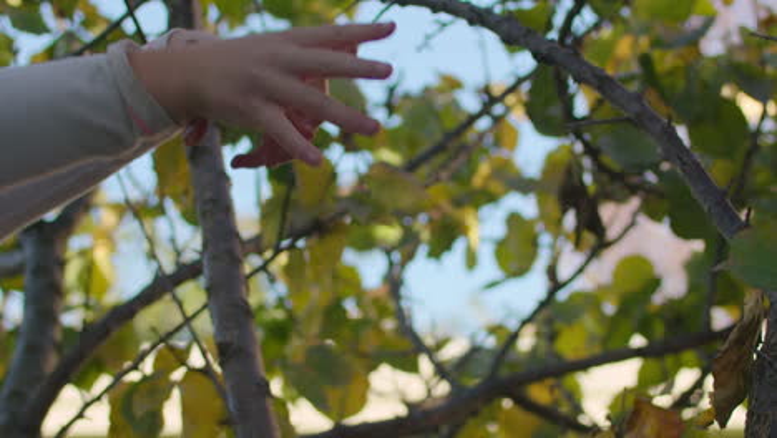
Question: In the actual world, the leaf at (737, 360) is how far from the shirt cuff at (138, 92)?
Answer: 18.2 inches

Question: What depth does the camera see the surface at (55, 189) at?
Answer: 35.6 inches

Question: Give an estimate of the distance between the surface at (238, 73) and the surface at (133, 73).
Answer: 2.9 inches

Question: what depth is the shirt cuff at
Answer: 34.4 inches

Question: Depth to the surface at (746, 259), please.
Answer: 31.8 inches

